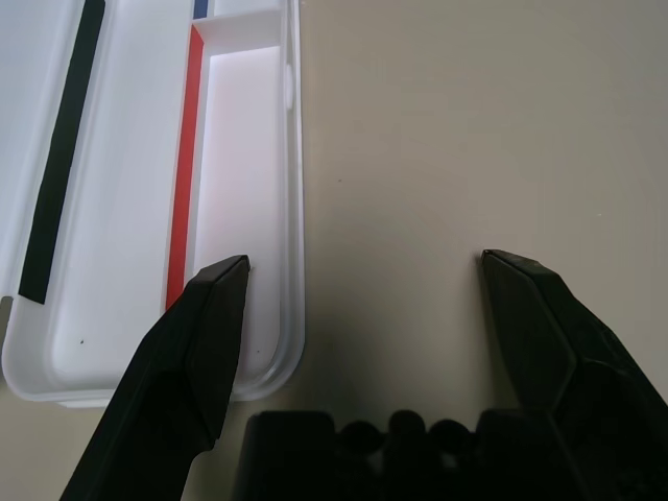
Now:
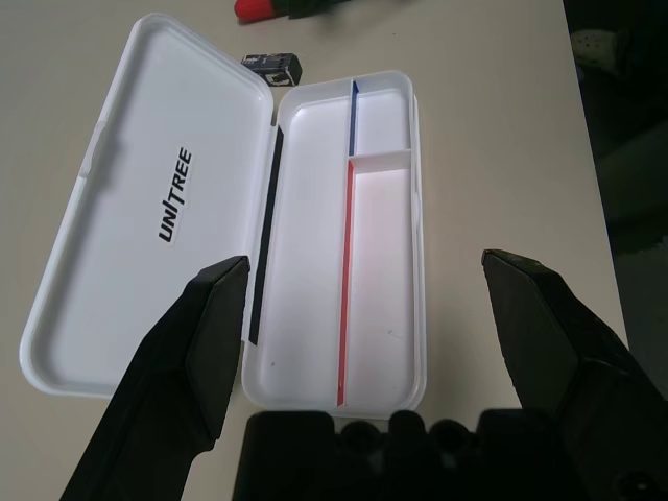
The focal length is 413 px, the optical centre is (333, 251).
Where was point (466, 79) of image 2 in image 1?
out of view
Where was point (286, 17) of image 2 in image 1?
out of view
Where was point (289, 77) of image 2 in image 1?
out of view
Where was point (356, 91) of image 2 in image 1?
out of view
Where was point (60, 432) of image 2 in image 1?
out of view
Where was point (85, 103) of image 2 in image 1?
out of view
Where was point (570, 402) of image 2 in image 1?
on the gripper
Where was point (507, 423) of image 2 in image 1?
on the gripper
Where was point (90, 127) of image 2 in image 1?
out of view
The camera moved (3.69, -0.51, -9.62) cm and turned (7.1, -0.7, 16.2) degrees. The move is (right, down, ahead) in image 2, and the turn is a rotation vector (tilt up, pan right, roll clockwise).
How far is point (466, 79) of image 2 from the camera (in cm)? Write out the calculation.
Match in image 1: out of view, so can't triangulate
Depth by eye ≈ 25.5 cm
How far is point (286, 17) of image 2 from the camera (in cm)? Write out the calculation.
Match in image 1: out of view, so can't triangulate
Depth by eye ≈ 32.4 cm
